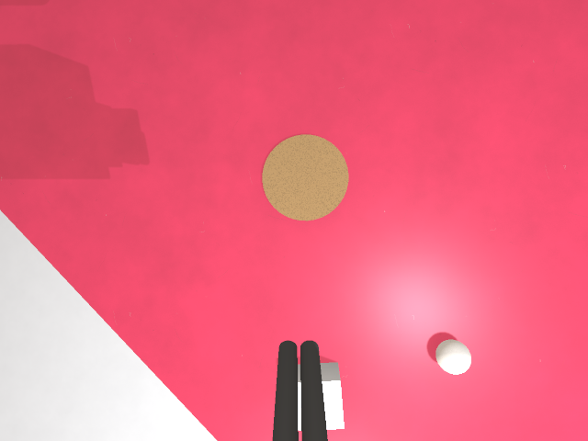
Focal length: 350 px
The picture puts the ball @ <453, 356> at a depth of 0.317 metres.
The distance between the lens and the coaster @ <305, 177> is 0.355 metres.
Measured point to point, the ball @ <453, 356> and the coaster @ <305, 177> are 0.217 metres apart.
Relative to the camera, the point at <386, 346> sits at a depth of 0.350 metres.
